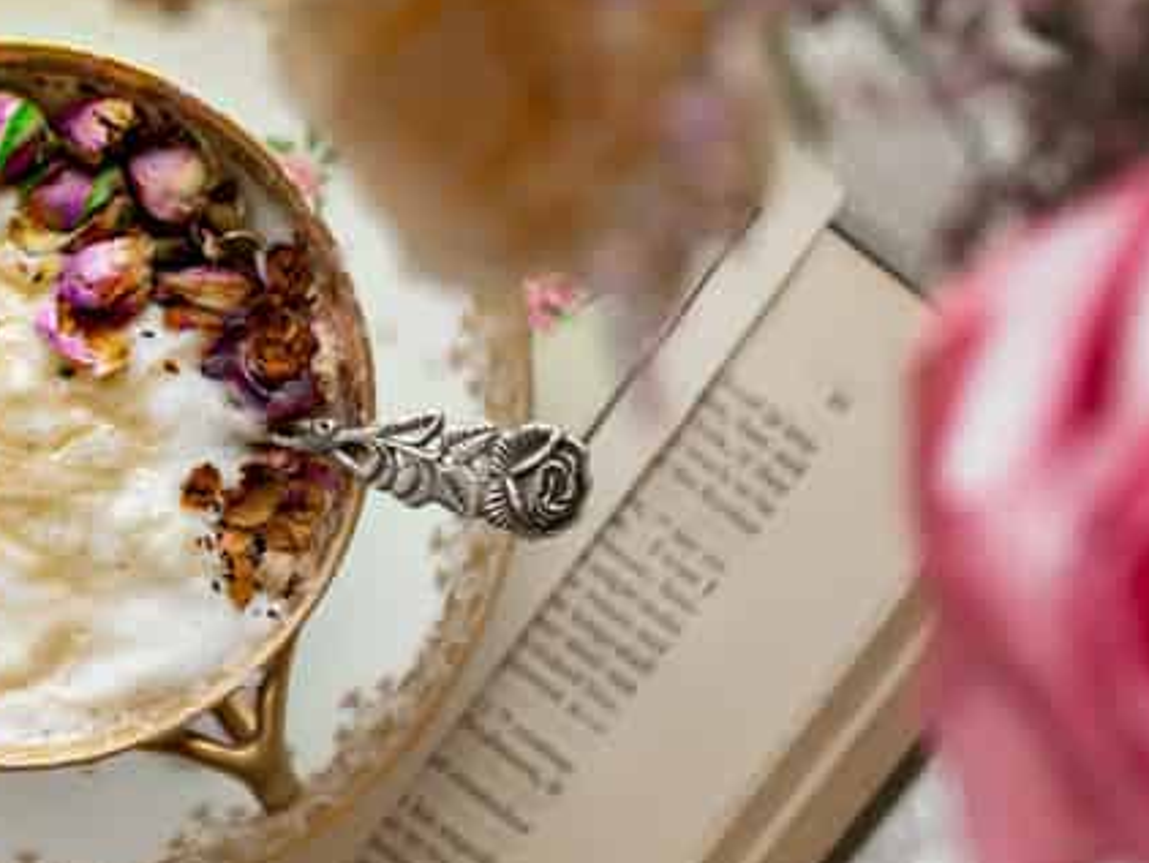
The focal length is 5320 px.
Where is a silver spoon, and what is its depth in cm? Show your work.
Position in the image: (461, 466)
Edges: (273, 434), (589, 491)
Size in the image = sqrt((589 - 273)^2 + (491 - 434)^2) = 321 px
True size: about 4.5 cm
Distance = focal length * true size / size in the image = 5320 * 4.5 / 321 = 74.6 cm
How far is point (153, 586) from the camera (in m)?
0.738
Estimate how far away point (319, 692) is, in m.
0.758
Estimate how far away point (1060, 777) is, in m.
0.467
